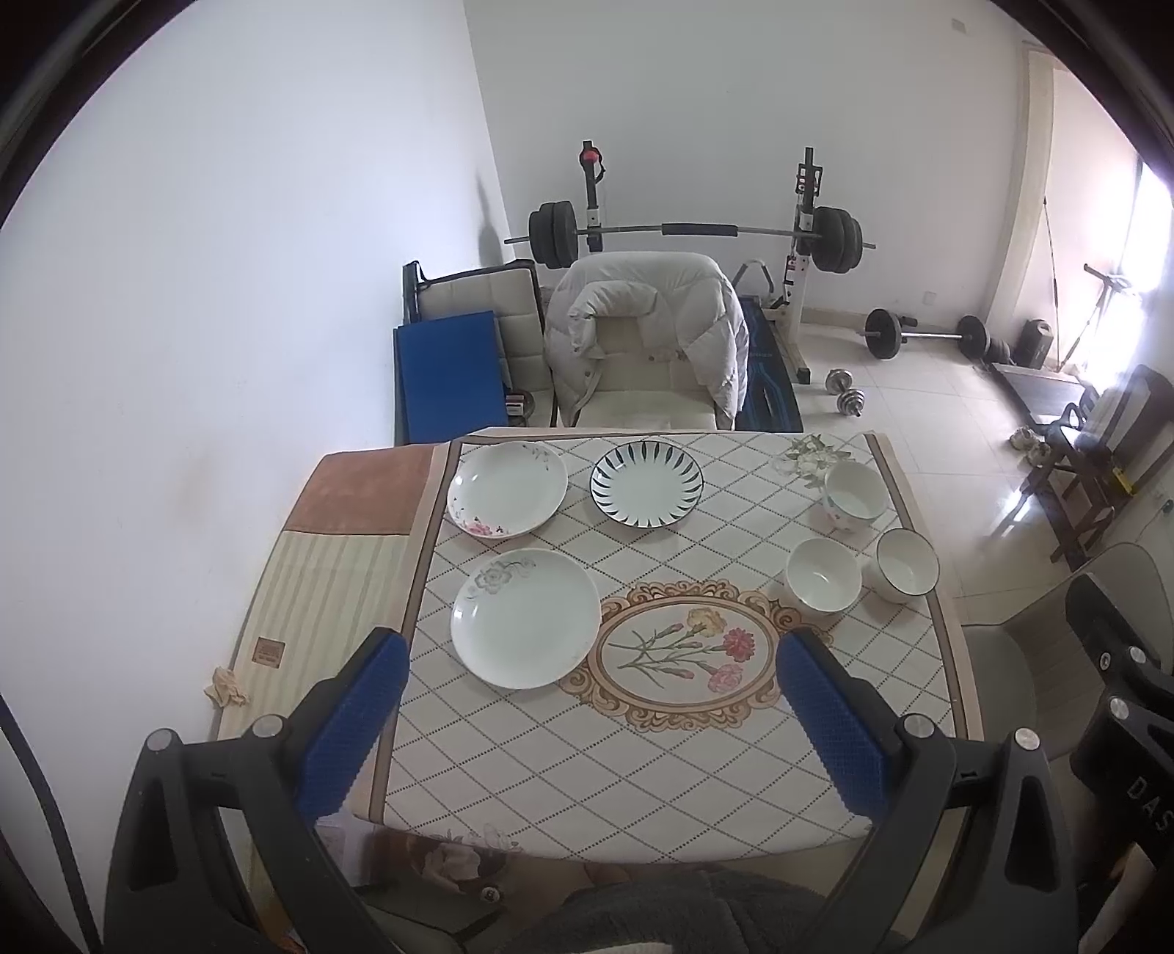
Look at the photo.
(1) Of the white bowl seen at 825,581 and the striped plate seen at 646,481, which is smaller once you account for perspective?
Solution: white bowl
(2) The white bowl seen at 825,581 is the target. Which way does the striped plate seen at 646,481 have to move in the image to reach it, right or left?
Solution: right
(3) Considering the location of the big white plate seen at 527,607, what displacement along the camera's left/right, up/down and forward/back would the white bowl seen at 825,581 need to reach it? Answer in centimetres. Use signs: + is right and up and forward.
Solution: (-43.0, -3.3, 3.4)
